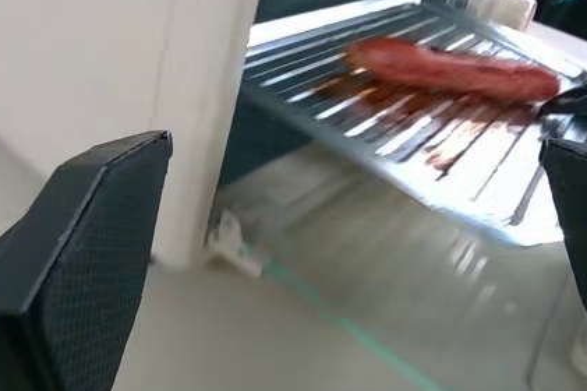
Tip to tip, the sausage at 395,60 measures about 12 centimeters.
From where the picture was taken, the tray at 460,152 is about 24 centimeters away.
